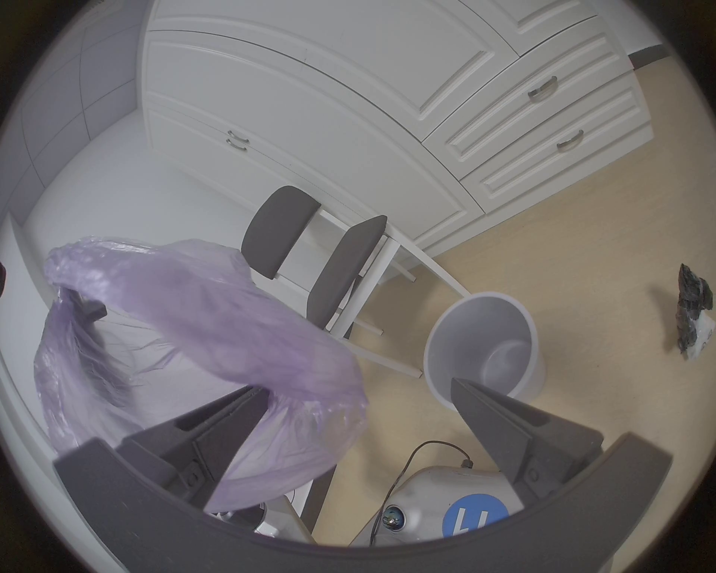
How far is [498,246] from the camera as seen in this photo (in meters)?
0.616

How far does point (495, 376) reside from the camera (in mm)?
424

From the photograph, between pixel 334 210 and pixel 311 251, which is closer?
pixel 334 210

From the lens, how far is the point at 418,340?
757 millimetres

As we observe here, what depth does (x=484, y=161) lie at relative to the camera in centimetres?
47.6

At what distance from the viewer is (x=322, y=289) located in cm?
59.8

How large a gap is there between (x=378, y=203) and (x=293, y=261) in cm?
74.2

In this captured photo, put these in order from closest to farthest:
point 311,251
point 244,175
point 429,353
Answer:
point 429,353, point 244,175, point 311,251

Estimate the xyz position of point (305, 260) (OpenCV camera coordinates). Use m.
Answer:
(-0.361, -0.187, 1.312)

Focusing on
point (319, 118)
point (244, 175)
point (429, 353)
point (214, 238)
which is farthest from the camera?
point (214, 238)

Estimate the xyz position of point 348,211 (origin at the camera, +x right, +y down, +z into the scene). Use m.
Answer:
(-0.041, -0.338, 0.826)

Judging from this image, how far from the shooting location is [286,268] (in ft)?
3.994

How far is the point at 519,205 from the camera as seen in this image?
0.549 m

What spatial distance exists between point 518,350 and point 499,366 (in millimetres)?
66

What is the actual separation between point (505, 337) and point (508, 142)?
558 mm

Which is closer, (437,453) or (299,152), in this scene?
(437,453)

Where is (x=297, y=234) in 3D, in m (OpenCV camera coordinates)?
(-0.250, -0.218, 0.767)

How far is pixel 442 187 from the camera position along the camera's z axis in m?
0.610

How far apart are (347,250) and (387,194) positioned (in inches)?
12.24

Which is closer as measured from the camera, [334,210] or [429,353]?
[429,353]

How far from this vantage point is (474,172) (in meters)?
0.521

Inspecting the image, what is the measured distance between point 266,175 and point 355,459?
130.3 cm

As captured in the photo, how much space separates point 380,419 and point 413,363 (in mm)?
268
